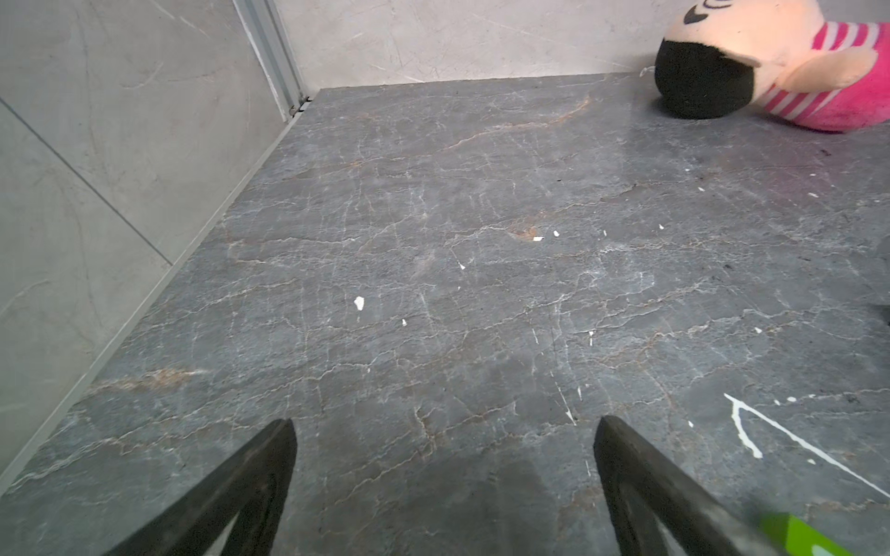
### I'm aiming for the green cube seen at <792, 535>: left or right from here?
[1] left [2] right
2

